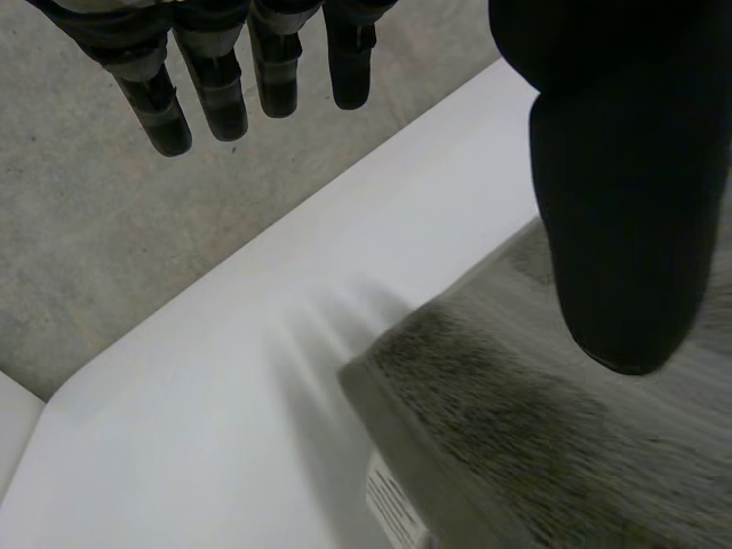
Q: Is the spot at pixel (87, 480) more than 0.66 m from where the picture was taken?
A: No.
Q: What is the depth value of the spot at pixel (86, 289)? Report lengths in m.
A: Roughly 0.508 m.
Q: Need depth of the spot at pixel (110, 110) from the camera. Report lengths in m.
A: Roughly 0.468 m.
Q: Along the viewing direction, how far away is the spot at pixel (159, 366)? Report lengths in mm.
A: Roughly 388 mm.
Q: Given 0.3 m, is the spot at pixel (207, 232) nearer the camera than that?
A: No.
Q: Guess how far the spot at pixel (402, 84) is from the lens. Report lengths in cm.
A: Roughly 58.6 cm.
